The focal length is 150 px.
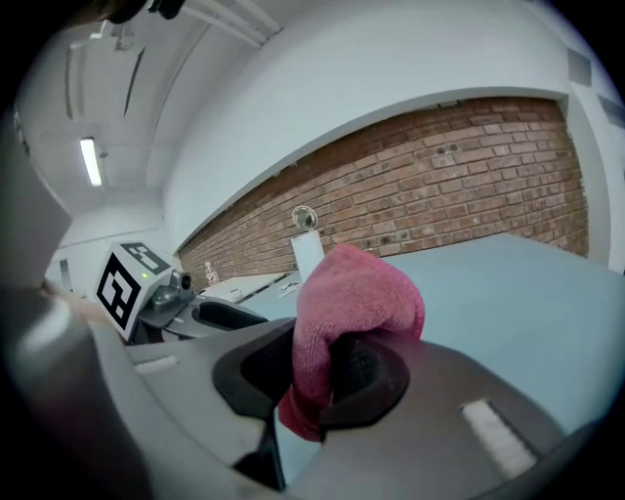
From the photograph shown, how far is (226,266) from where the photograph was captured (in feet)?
4.989

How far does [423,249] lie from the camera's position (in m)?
0.617

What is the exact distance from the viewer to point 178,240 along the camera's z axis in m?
2.122

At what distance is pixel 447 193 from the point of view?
0.517 metres

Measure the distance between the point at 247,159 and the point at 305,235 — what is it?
74.4cm

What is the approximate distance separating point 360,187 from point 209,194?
138.7 cm

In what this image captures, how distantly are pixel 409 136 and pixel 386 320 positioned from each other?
84.9cm

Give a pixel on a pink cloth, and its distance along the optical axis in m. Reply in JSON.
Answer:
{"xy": [355, 293], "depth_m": 0.080}

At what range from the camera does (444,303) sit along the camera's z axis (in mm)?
241

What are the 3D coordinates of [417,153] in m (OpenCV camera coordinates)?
(0.483, -0.436, 0.545)

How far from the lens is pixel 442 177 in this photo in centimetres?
51.3

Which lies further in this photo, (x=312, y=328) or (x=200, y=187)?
(x=200, y=187)

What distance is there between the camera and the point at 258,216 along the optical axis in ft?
3.647

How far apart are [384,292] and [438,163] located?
0.796 metres

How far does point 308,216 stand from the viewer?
2.370 ft

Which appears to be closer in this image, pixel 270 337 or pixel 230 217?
pixel 270 337

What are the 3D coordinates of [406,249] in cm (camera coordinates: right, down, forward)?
(45.0, 1.7, 65.6)

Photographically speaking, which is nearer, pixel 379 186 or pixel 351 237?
pixel 379 186
